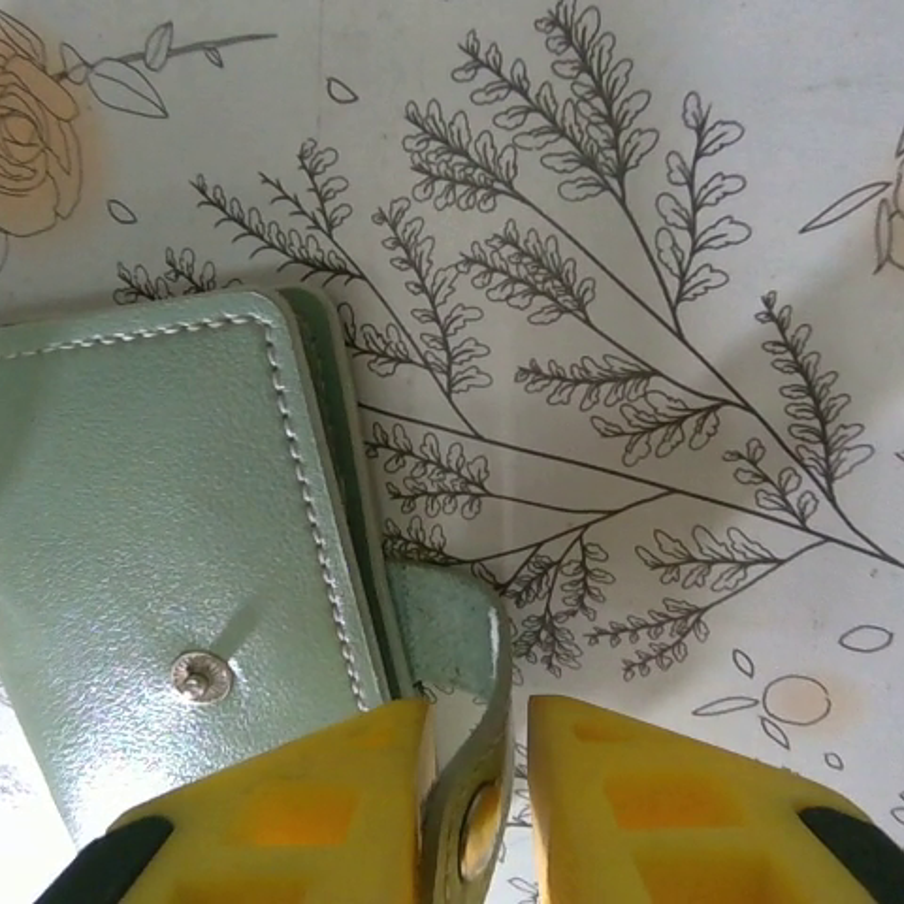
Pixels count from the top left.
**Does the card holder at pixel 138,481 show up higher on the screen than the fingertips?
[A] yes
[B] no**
[A] yes

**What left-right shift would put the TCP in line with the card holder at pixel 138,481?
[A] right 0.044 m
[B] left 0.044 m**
[B] left 0.044 m

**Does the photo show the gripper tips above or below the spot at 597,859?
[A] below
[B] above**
[B] above

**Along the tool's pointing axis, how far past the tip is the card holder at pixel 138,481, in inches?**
0.6 in

